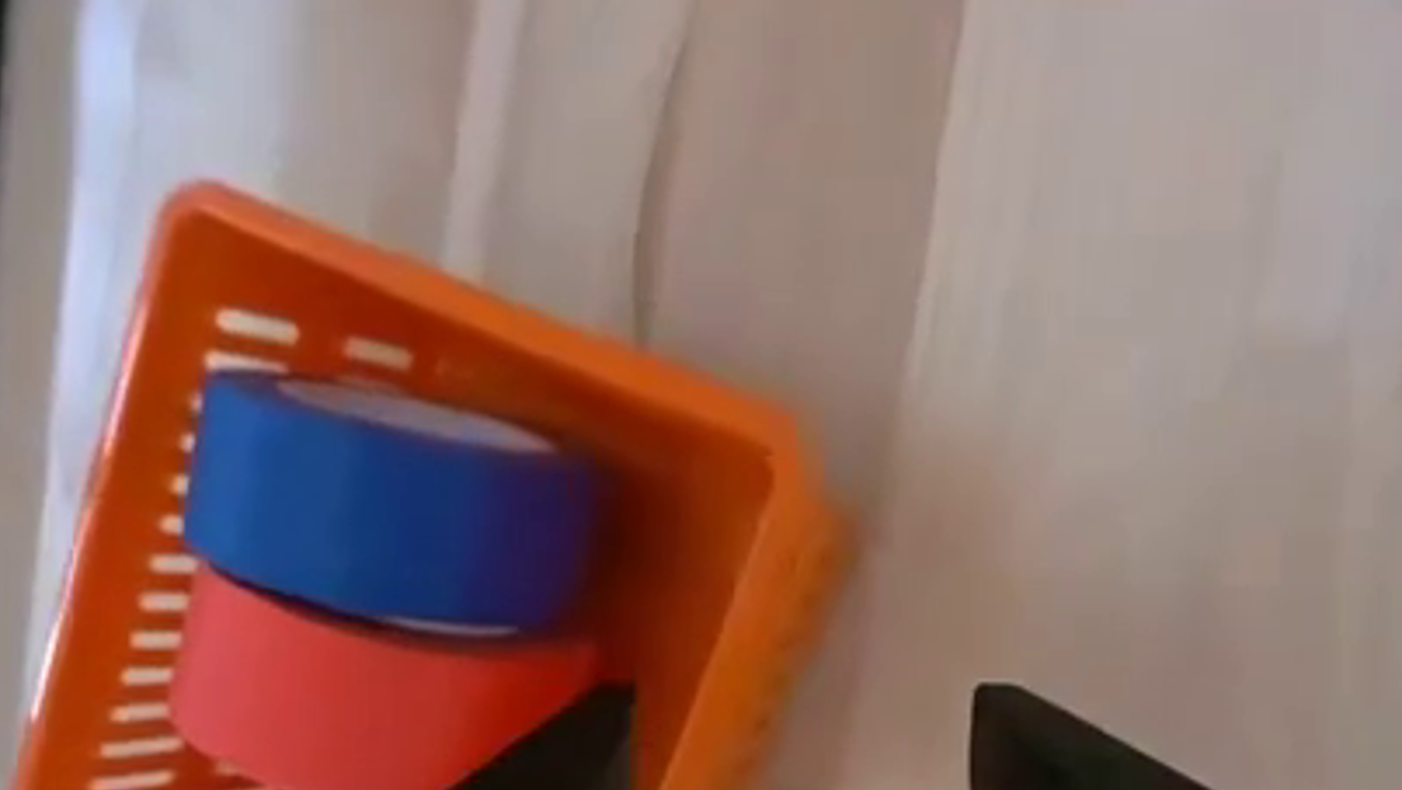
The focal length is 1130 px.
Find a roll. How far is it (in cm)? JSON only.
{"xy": [387, 506], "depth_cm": 14.7}
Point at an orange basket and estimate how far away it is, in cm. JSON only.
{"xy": [280, 297], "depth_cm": 16.8}
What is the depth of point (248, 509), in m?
0.148
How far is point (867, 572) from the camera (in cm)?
17.8
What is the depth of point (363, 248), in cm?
15.2
